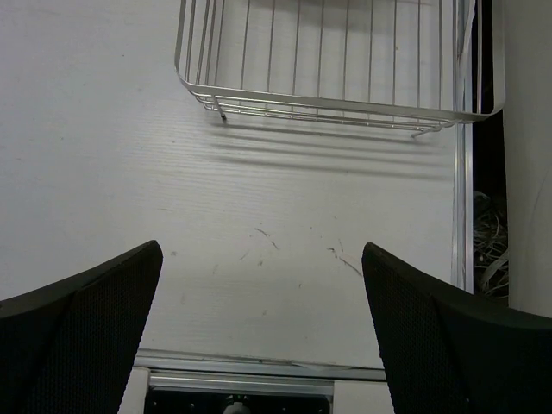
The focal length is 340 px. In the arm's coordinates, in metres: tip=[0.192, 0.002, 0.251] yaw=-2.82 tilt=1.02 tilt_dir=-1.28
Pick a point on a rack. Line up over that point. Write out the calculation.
Rack: at (382, 64)
Spot straight below the gripper: (261, 255)
Gap right in the picture ≈ 0.151 m
Gap up in the picture ≈ 0.241 m
Picture right, in the arm's axes = (cos(yaw), sin(yaw)) = (cos(-2.82), sin(-2.82)) = (-0.949, -0.316)
Picture up, in the arm's axes = (-sin(yaw), cos(yaw)) = (0.316, -0.949)
Move = gap right × picture right + gap up × picture up = 0.151 × (-0.949, -0.316) + 0.241 × (0.316, -0.949) = (-0.067, -0.276) m
Goal = tip + move = (0.192, 0.002) + (-0.067, -0.276) = (0.125, -0.274) m
Length of the move = √((-0.067)² + (-0.276)²) = 0.284 m
Lined up before the move (within 0.02 m)? 0.284 ≥ 0.02, so no
